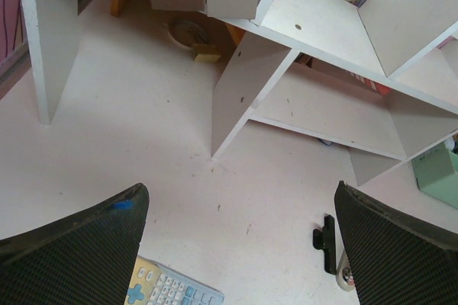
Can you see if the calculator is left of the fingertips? yes
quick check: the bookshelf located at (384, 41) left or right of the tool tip right
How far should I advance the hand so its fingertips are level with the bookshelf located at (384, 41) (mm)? ~267 millimetres
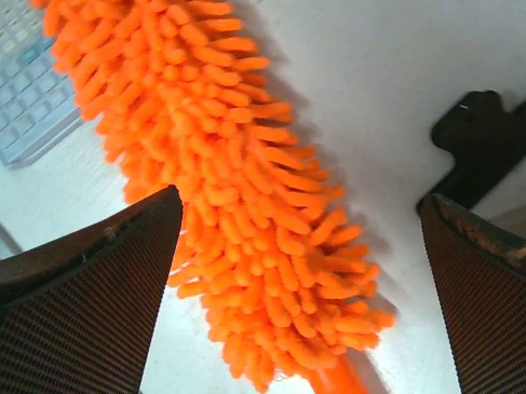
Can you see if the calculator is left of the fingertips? yes
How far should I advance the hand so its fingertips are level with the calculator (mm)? ~99 millimetres
